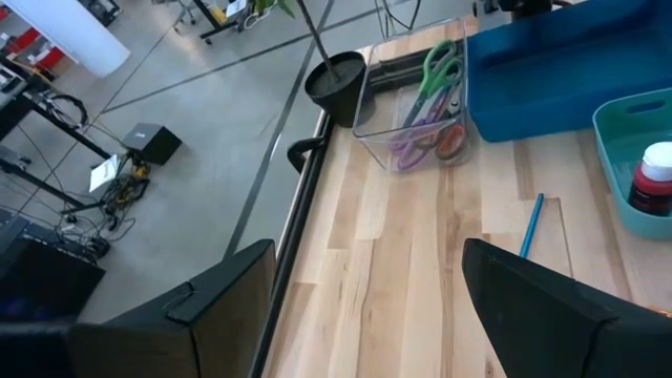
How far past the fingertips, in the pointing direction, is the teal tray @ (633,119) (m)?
0.295 m

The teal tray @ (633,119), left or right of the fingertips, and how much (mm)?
right 326 mm

